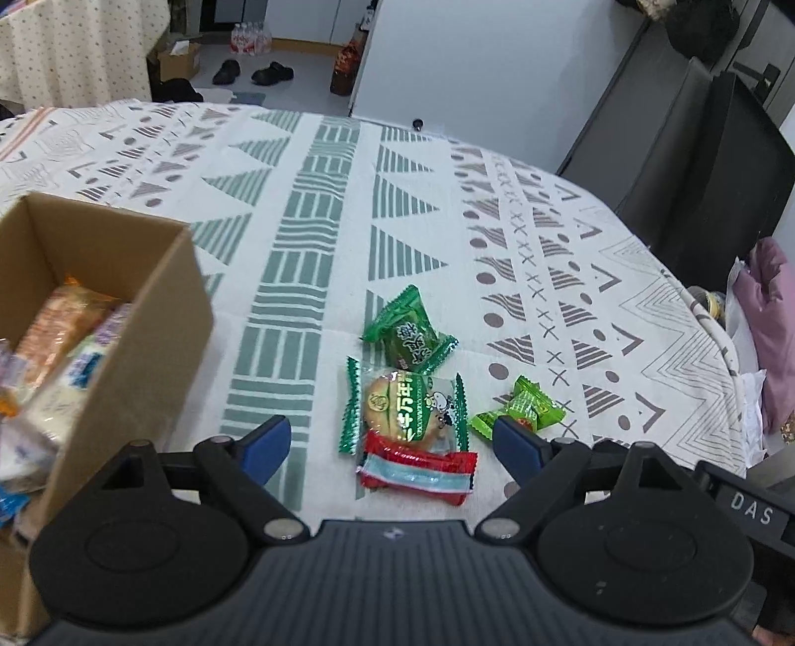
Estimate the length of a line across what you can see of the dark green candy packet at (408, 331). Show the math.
Real span ≈ 5.5 cm
Edges: (383, 308), (442, 361)
Span in pixels = √((442 − 383)² + (361 − 308)²) = 79 px
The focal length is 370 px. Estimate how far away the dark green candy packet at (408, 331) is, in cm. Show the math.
Distance = focal length × real span ÷ span in pixels = 370 × 5.5 ÷ 79 = 25.8 cm
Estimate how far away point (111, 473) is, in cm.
6.8
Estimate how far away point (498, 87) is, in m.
1.143
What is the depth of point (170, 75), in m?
1.266
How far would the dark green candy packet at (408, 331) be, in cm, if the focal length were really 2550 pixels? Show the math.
Distance = focal length × real span ÷ span in pixels = 2550 × 5.5 ÷ 79 = 177.5 cm
